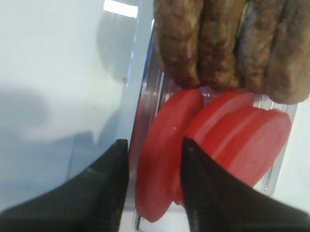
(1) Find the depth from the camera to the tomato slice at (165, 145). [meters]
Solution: Around 0.117 m
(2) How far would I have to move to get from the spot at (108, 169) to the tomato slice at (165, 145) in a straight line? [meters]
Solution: Around 0.038 m
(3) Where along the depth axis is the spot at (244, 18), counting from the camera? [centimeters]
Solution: Around 11.6 cm
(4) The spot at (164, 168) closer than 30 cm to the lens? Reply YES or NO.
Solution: YES
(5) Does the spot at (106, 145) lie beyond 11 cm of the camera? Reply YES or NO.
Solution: YES
